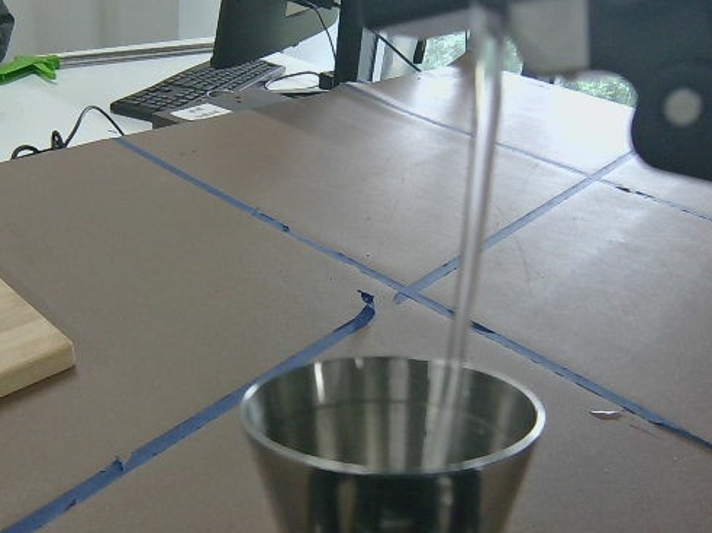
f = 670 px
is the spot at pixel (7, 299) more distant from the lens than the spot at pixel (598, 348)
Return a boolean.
False

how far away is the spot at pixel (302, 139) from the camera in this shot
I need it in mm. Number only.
810

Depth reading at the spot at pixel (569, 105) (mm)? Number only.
1117

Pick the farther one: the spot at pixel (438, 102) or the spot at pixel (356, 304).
spot at pixel (438, 102)

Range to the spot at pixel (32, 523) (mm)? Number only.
310

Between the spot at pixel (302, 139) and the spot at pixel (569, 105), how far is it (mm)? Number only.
525

